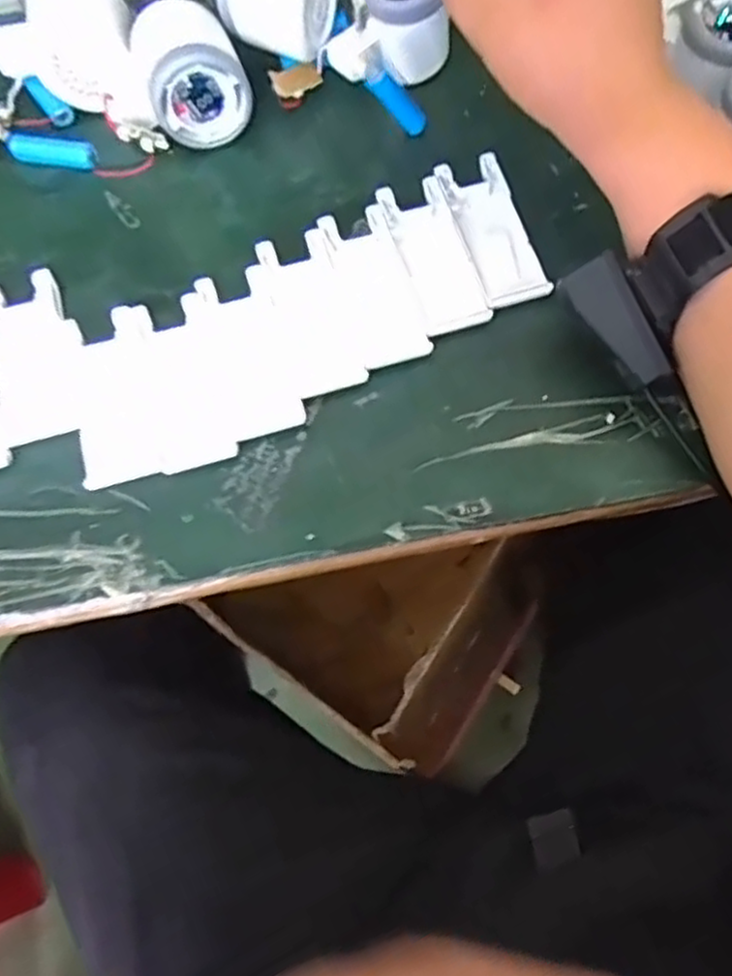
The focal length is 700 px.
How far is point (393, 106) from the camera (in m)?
0.425
